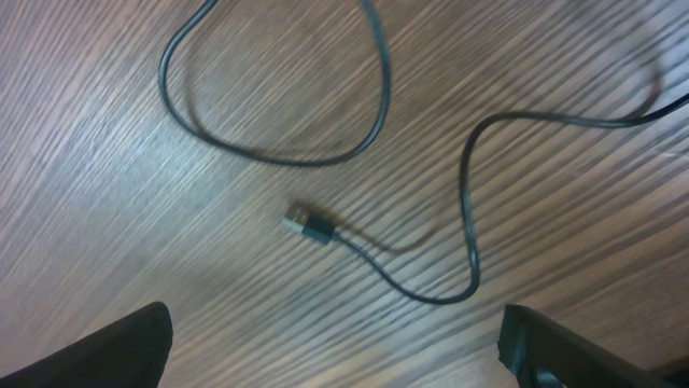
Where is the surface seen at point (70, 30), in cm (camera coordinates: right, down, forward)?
(-13.7, -8.2, 17.5)

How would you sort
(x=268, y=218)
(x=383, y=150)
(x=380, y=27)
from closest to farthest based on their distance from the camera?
(x=380, y=27), (x=383, y=150), (x=268, y=218)

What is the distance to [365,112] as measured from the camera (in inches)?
6.88

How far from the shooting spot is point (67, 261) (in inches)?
9.47

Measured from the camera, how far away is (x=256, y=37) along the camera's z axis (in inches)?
6.54

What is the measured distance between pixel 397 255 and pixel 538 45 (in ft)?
0.418

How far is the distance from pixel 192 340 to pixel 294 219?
0.459 ft

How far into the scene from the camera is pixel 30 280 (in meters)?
0.252

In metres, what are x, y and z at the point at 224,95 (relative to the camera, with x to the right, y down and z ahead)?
(-0.060, -0.050, 0.180)

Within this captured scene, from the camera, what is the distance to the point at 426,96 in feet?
0.551

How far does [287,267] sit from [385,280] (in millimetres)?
61

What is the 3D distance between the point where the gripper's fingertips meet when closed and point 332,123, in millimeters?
110

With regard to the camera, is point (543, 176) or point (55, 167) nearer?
point (543, 176)

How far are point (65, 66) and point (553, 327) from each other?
0.241 meters

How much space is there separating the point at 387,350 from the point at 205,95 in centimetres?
19.7

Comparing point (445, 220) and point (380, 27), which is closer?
point (380, 27)

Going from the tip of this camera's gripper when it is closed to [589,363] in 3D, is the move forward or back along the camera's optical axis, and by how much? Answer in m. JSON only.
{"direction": "back", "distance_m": 0.030}

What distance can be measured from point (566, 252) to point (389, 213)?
0.331ft

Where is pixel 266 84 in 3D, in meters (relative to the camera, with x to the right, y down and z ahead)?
(-0.037, -0.054, 0.175)

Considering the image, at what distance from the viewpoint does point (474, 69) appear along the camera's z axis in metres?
0.161

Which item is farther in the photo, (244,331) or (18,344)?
(18,344)

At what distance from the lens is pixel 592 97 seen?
0.159 metres

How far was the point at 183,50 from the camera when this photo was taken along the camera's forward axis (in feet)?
0.567

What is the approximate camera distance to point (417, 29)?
0.157 metres

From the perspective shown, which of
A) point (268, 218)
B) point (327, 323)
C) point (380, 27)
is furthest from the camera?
point (327, 323)

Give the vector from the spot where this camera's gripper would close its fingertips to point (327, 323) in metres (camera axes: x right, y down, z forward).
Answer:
(-0.009, 0.053, 0.140)

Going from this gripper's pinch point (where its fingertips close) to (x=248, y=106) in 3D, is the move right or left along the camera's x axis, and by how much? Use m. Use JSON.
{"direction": "left", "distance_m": 0.048}
